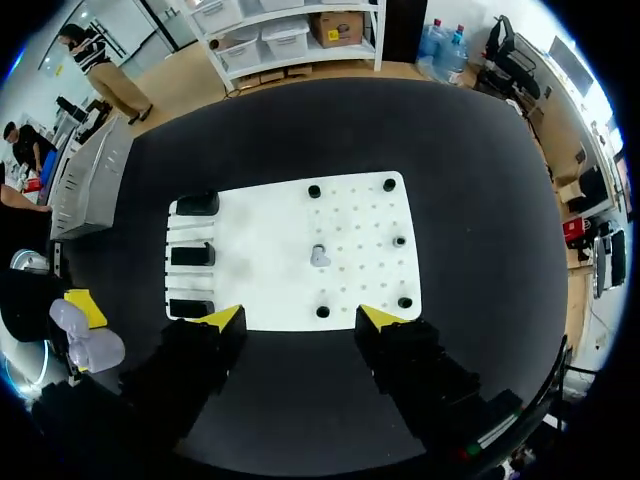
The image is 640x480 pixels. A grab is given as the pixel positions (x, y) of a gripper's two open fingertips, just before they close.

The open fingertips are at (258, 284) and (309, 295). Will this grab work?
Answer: No

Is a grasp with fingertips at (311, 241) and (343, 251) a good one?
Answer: No

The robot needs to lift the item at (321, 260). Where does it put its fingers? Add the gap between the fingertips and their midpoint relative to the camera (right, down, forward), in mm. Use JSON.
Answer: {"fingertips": [[306, 273], [335, 249]], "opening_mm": 36, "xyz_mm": [13, 27, 201]}

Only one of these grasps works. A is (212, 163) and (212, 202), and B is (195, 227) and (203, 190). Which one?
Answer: B

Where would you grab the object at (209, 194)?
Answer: [[200, 227], [206, 190]]

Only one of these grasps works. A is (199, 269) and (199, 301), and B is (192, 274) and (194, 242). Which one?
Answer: B

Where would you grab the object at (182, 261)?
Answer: [[198, 240], [199, 276]]

